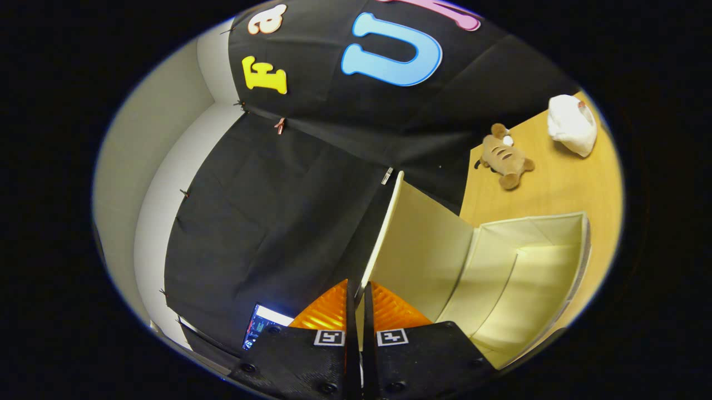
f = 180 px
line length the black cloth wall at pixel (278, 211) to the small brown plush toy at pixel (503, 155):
101.8 centimetres
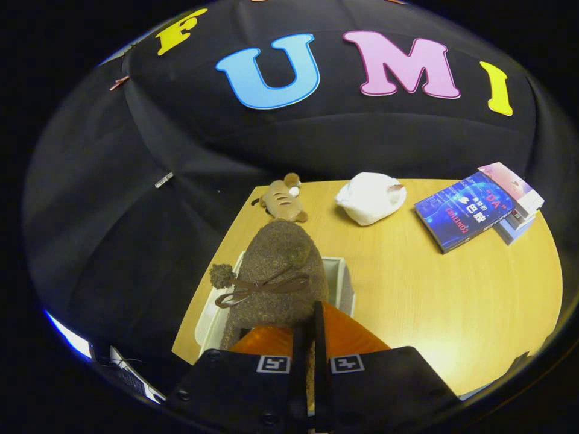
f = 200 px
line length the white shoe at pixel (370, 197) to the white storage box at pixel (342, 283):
28.2 centimetres
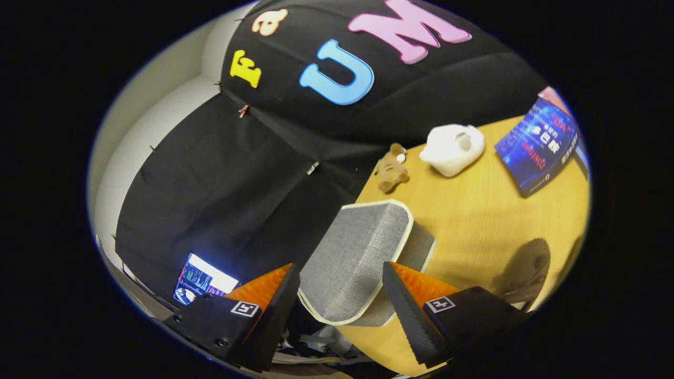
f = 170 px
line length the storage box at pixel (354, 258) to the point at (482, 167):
42.5 centimetres
